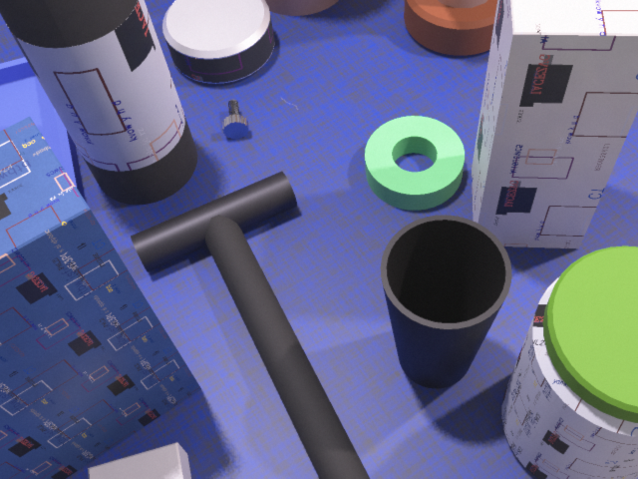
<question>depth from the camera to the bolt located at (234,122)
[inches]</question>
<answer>around 21.3 inches</answer>
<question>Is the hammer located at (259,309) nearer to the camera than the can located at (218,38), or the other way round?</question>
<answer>the hammer</answer>
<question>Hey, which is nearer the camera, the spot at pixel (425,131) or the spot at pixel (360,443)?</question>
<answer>the spot at pixel (360,443)</answer>
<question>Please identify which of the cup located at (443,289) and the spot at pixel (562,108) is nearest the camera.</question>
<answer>the spot at pixel (562,108)</answer>
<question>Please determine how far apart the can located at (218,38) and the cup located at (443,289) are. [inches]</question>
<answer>around 10.8 inches</answer>
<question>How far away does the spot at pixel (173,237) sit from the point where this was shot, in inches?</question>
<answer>around 19.1 inches</answer>
